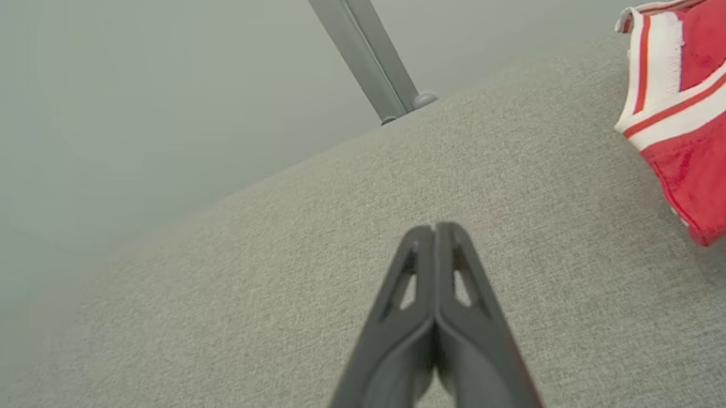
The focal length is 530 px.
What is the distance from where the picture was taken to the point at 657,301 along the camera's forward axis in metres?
0.212

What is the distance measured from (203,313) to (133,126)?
571 mm

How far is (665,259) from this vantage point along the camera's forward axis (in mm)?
223

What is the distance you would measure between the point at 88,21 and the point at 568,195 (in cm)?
73.0

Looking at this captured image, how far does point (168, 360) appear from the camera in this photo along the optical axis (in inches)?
14.27

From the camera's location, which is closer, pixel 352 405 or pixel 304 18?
pixel 352 405

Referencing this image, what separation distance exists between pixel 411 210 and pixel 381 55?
0.474 m

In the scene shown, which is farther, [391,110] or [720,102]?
[391,110]

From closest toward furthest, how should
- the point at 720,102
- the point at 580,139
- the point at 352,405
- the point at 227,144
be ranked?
1. the point at 352,405
2. the point at 720,102
3. the point at 580,139
4. the point at 227,144

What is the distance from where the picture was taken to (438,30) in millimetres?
739

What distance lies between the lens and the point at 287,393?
0.284 metres

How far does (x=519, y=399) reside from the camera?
0.065m

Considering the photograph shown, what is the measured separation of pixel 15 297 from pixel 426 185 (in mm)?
1062

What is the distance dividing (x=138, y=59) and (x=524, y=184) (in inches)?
26.23

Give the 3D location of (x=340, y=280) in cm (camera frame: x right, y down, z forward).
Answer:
(-1.3, 4.7, 32.9)

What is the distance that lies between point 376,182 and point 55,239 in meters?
0.836

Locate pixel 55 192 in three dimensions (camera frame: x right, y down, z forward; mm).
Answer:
(-521, -20, 945)

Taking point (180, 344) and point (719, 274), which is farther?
point (180, 344)

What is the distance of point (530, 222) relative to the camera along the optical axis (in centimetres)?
28.3

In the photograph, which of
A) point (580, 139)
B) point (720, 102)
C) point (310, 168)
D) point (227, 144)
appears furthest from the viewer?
point (227, 144)

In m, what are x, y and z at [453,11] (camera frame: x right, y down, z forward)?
(0.125, -0.267, 0.720)

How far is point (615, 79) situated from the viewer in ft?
1.134

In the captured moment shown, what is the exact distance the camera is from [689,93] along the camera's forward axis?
0.677 feet
